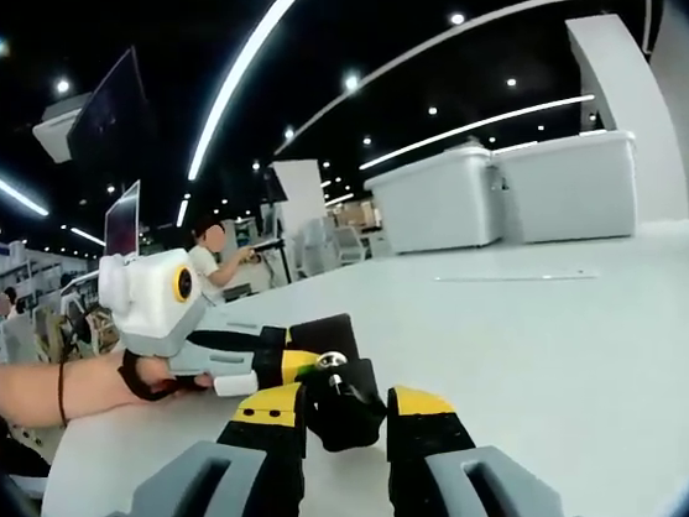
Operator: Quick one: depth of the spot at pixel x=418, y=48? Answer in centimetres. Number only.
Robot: 215.4
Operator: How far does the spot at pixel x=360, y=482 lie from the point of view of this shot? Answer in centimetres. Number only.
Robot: 9.0
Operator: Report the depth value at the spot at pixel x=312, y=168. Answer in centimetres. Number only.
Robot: 486.5
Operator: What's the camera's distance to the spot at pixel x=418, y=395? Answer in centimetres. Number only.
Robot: 8.6
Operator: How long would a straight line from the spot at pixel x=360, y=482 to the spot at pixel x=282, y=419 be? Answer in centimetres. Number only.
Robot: 6.2
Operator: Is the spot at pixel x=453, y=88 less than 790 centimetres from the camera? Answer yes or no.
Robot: Yes
